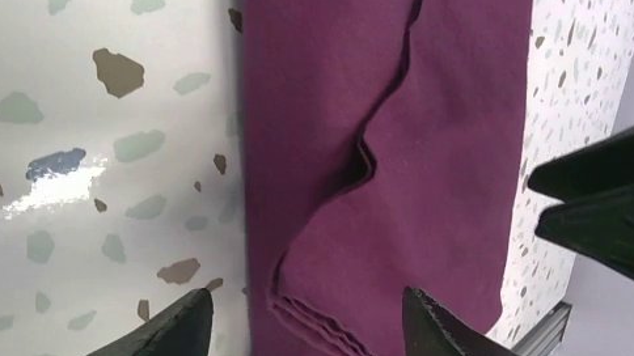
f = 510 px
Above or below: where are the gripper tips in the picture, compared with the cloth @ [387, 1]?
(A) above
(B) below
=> (B) below
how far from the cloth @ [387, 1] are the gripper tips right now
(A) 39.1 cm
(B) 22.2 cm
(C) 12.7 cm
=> (C) 12.7 cm
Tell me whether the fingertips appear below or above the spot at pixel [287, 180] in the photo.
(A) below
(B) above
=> (A) below
